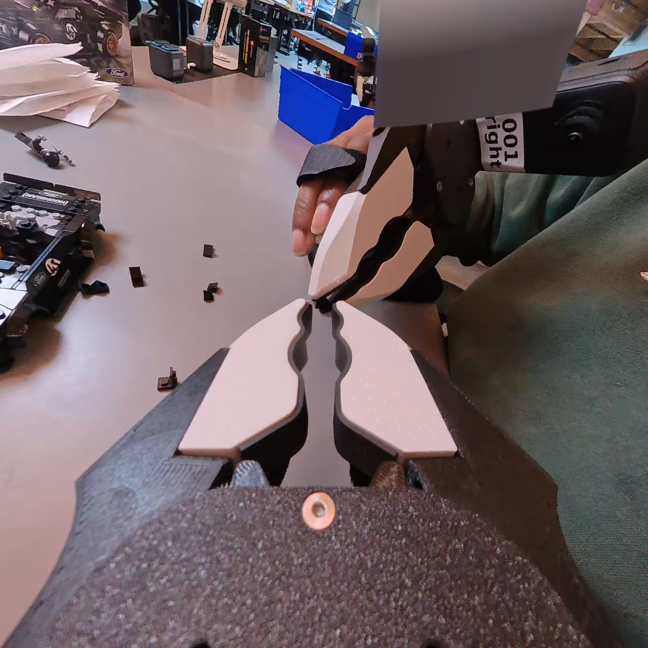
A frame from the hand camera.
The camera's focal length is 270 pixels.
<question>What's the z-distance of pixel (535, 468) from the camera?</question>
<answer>6.0 centimeters</answer>
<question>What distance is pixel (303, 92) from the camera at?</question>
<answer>60.8 centimeters</answer>
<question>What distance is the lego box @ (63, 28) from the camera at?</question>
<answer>39.1 centimeters</answer>
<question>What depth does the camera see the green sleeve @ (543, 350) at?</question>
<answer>20.5 centimeters</answer>
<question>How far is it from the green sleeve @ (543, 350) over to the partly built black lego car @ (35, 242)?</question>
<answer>37.9 centimeters</answer>
